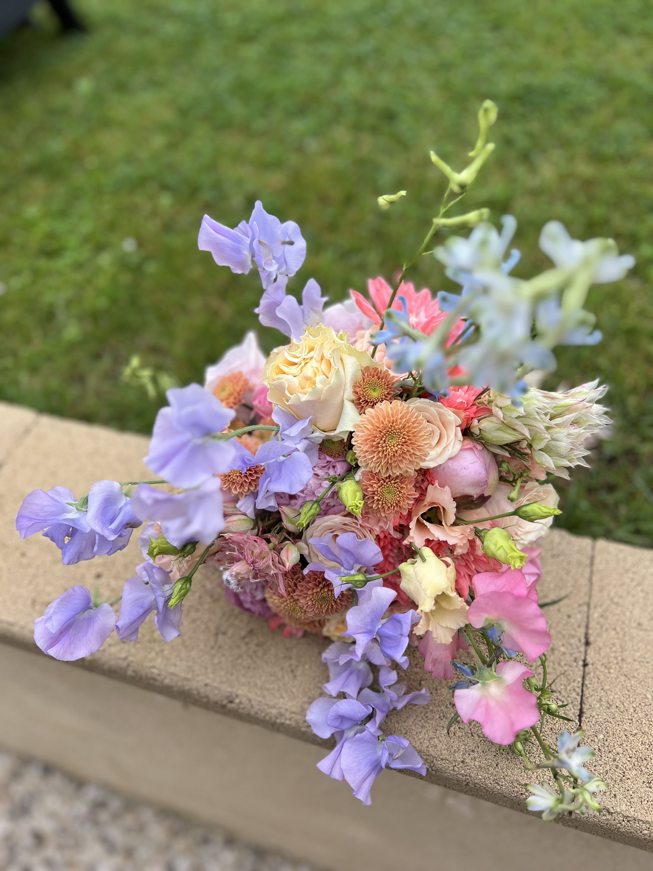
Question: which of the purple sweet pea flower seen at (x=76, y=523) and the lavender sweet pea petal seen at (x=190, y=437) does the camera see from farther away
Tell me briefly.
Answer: the purple sweet pea flower

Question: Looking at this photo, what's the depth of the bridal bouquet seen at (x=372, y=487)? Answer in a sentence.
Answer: It's 21 in away.

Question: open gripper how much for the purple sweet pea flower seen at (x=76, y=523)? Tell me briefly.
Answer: 2 in or so.

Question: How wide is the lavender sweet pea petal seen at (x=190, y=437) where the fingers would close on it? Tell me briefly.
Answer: Somewhere near 2 in.

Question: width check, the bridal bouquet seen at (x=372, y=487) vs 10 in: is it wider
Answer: Yes

